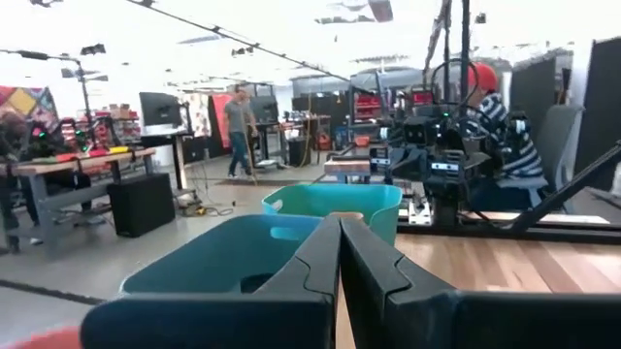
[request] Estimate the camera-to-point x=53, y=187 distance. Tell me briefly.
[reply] The camera sees point x=53, y=187 at a depth of 3.01 m.
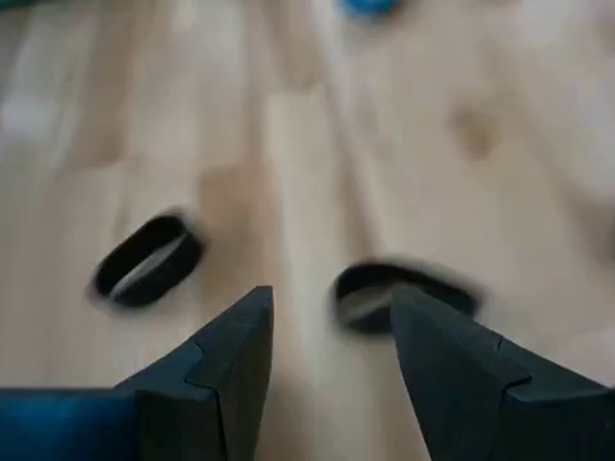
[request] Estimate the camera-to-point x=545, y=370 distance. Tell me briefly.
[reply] The camera sees point x=545, y=370 at a depth of 0.06 m.
